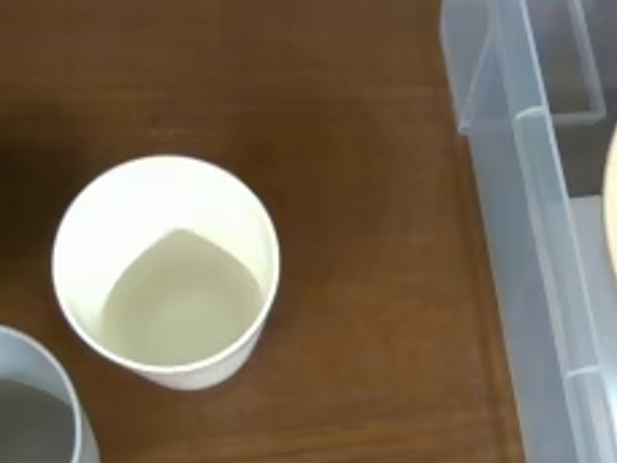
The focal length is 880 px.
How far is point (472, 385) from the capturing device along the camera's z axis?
1.222 feet

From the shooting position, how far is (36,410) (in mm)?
354

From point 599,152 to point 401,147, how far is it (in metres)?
0.094

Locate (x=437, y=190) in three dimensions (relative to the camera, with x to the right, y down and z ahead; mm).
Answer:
(60, -18, 407)

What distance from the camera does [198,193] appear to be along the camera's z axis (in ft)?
1.081

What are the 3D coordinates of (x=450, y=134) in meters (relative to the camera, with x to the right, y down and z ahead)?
(0.068, -0.045, 0.418)

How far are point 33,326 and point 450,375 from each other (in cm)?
18.0

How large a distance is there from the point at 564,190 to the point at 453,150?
0.523 feet

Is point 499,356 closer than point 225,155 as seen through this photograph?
Yes

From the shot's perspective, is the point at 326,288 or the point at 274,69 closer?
the point at 326,288

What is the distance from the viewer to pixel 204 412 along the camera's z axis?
36.6 centimetres

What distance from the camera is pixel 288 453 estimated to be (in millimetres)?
360

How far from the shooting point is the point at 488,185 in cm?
38.1

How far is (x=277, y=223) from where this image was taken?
0.398 m

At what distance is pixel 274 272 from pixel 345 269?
0.316 ft

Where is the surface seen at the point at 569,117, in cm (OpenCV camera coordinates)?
(12.4, -5.4, 41.8)

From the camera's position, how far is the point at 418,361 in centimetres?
37.6

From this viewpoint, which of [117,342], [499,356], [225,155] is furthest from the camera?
[225,155]

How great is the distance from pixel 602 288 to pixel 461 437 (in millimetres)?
93

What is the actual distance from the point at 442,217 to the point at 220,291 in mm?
106

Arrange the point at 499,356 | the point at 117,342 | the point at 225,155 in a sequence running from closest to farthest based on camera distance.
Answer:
the point at 117,342
the point at 499,356
the point at 225,155

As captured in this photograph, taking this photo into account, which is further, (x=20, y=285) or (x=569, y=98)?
(x=569, y=98)

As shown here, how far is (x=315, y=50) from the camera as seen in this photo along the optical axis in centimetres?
43.4
